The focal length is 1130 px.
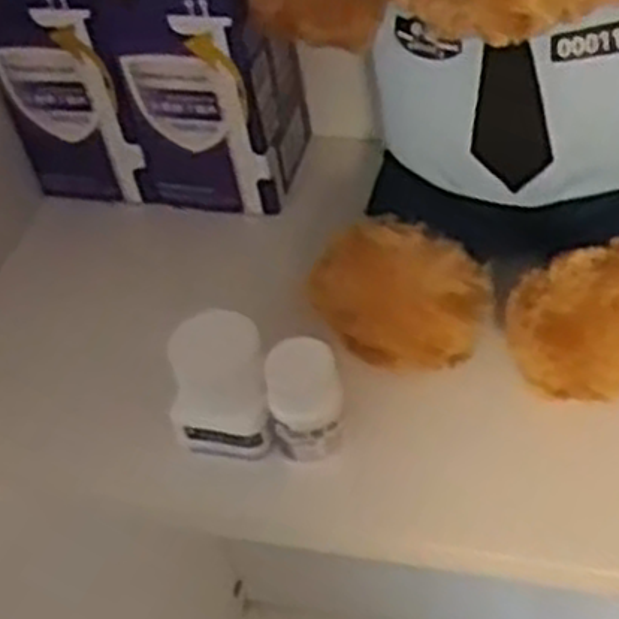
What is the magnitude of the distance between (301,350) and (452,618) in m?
0.62

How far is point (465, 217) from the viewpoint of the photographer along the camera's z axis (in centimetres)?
49.8

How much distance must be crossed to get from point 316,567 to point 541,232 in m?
0.51

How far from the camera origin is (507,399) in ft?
1.43

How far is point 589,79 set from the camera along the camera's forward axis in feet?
1.32

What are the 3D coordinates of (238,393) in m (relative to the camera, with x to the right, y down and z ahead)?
(-0.026, 0.031, 0.415)

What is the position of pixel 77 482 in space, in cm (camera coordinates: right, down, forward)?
(-11.8, 8.8, 58.4)

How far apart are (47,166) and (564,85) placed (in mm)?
245

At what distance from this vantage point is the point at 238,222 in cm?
53.4

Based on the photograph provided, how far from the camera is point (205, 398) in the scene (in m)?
0.42

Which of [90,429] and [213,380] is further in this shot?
[90,429]

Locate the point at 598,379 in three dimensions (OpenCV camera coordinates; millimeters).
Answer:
(106, 25, 409)

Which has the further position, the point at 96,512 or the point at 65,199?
the point at 96,512

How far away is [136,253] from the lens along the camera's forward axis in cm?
53.8

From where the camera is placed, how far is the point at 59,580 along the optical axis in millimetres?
610

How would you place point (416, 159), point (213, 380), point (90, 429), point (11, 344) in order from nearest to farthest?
point (213, 380) < point (416, 159) < point (11, 344) < point (90, 429)

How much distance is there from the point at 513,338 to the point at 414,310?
39 mm

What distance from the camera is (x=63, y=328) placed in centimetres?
53.0

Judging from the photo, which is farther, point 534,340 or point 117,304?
point 117,304

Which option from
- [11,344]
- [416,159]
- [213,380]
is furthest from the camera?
[11,344]

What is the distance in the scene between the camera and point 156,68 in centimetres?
47.0

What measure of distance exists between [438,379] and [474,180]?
8.0cm
